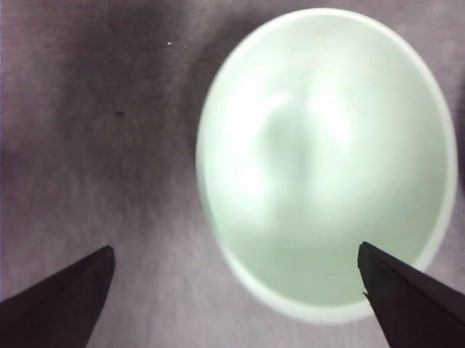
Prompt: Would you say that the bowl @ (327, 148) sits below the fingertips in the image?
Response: no

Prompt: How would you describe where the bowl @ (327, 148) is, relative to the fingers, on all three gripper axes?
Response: 5.6 centimeters right / 1.2 centimeters up / 9.9 centimeters forward

